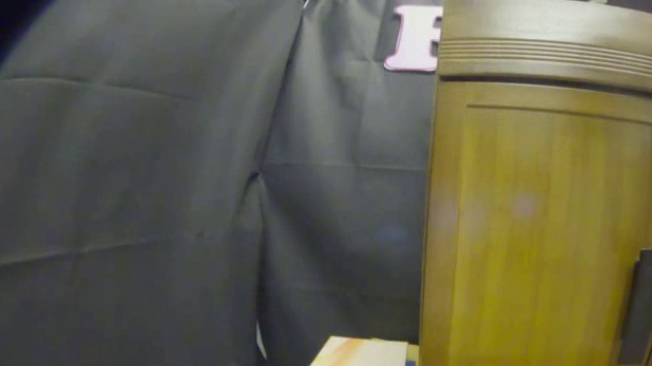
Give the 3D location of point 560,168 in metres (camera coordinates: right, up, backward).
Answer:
(0.184, 0.021, -0.224)

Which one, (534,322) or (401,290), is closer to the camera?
(534,322)

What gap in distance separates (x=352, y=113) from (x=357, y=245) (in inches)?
11.91

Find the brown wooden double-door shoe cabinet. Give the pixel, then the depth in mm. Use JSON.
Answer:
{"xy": [589, 247], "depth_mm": 206}

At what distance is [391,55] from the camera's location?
0.68 meters

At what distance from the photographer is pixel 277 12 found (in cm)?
72.9

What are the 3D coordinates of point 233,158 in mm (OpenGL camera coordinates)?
(-191, 60, -673)

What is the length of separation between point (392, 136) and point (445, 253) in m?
0.42

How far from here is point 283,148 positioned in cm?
74.0

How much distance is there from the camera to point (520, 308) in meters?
0.23

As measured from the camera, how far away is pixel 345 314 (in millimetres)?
663

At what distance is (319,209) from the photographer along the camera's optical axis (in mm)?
696

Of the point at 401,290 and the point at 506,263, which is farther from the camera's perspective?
the point at 401,290

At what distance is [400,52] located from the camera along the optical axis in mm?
671

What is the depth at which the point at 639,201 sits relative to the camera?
18.6 cm

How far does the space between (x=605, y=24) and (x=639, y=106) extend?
9.9 centimetres

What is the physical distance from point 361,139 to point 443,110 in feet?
1.31
